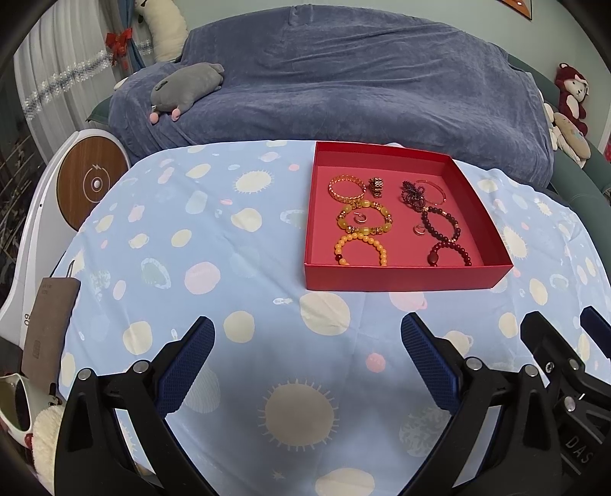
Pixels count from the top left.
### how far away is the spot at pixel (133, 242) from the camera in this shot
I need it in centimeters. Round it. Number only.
30

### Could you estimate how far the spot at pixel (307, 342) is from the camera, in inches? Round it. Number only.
8

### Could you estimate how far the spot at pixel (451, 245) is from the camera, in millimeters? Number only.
267

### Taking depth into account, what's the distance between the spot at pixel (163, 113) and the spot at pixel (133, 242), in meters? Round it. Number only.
0.91

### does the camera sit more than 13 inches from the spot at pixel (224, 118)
Yes

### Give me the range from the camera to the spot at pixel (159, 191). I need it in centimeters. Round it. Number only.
38

